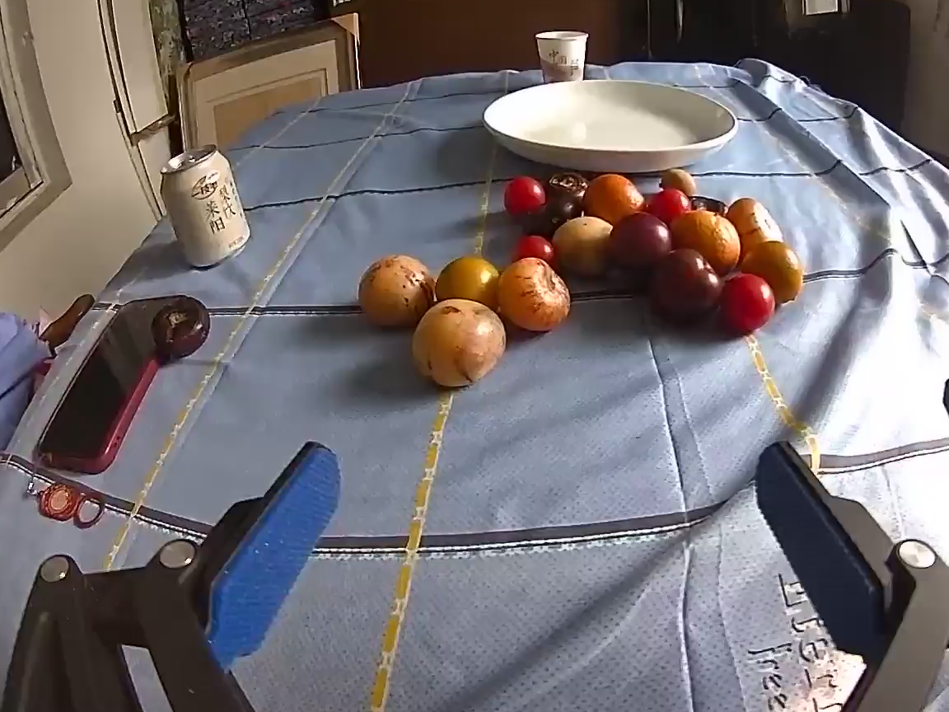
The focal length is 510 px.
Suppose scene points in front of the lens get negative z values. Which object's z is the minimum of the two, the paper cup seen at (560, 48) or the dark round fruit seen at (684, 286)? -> The paper cup
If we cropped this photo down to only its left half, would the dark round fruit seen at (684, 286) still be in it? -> No
